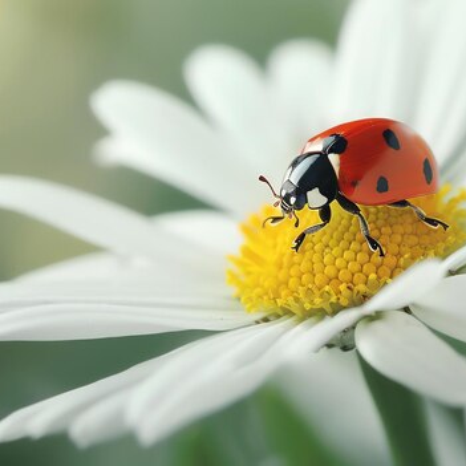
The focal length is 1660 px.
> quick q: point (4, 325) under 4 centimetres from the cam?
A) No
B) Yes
A
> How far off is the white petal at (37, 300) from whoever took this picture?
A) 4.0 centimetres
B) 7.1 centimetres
B
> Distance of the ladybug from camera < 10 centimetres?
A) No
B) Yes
B
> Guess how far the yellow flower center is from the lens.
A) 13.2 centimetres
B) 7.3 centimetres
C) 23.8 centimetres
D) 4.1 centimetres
B
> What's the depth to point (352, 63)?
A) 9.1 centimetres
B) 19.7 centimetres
A
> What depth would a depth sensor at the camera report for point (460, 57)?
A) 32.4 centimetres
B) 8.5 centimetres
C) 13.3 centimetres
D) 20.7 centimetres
B
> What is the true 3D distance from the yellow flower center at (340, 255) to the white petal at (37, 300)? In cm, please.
1.4 centimetres
